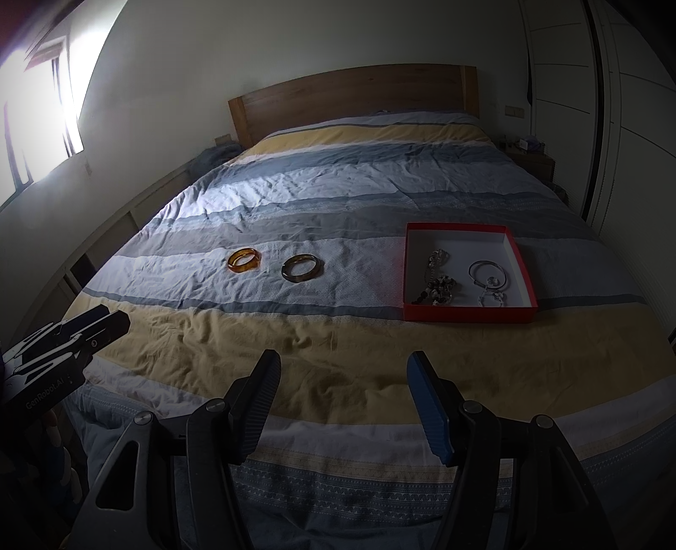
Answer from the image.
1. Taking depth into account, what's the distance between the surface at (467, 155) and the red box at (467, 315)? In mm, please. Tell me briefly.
Roughly 957mm.
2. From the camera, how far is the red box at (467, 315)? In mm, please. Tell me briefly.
Depth: 332mm.
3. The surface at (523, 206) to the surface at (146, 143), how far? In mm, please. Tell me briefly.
They're about 2196mm apart.
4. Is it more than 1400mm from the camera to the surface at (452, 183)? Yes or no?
No
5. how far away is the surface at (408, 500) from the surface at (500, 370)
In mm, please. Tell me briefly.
I get 189mm.
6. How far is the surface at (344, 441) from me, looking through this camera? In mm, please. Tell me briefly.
It's roughly 245mm from the lens.
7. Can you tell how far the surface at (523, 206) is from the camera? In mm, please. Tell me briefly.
About 563mm.
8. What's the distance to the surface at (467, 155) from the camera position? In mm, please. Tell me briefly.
About 953mm.
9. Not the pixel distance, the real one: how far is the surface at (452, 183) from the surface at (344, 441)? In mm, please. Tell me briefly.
My estimate is 756mm.
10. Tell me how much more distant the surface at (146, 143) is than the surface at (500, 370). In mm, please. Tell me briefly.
Roughly 978mm farther from the camera.
